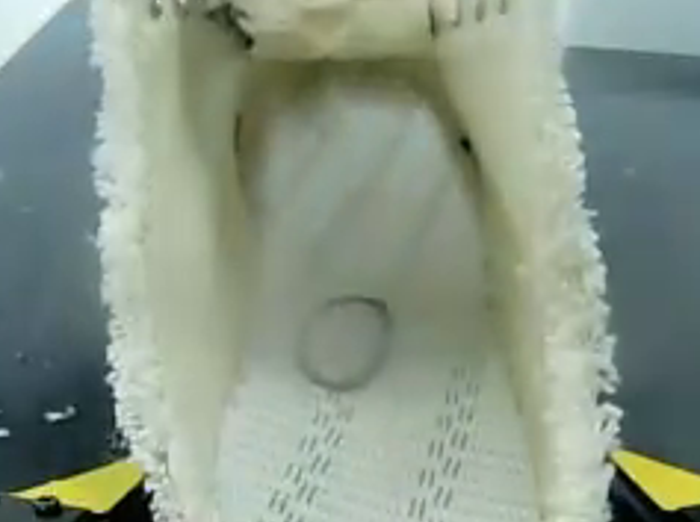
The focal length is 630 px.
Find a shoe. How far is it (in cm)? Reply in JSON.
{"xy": [361, 343], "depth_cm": 13.8}
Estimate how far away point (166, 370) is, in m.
0.087
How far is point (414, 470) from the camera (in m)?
0.111
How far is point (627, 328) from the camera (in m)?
0.167
